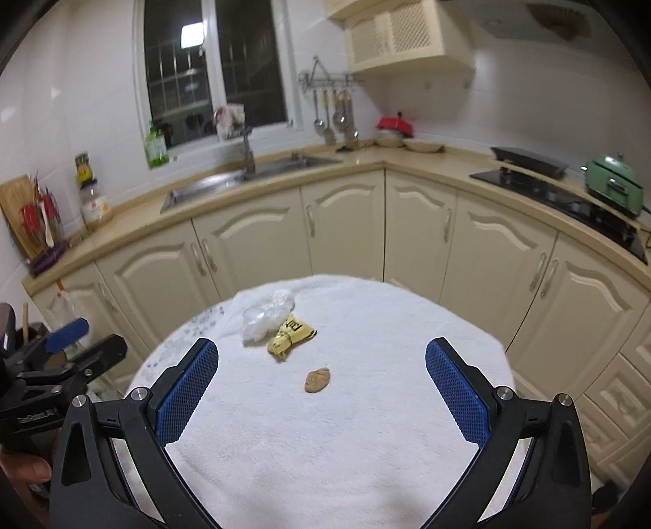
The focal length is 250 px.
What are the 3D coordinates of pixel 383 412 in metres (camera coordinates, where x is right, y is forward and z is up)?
(0.076, 0.254, -0.172)

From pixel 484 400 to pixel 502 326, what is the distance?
38.66 inches

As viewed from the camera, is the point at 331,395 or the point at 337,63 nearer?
the point at 331,395

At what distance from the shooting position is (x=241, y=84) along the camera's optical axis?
1.141 m

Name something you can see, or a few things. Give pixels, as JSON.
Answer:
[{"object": "hob", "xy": [561, 200]}, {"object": "green pot", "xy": [614, 183]}]

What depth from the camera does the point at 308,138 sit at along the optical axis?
1411mm

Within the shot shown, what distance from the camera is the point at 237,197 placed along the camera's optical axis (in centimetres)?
84.4

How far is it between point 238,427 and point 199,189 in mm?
1013

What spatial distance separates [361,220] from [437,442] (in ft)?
3.428

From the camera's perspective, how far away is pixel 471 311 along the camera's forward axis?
90.7 centimetres

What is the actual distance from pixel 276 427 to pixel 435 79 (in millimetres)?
1707

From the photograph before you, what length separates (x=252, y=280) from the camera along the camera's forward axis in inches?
40.65

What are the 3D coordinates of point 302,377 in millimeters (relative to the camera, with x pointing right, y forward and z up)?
(-22, 311, -147)

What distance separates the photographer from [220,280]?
96.0cm

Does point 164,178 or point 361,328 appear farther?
point 164,178

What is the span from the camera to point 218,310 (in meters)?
0.443

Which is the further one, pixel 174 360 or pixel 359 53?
pixel 359 53

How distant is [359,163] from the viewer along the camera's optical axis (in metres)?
1.023
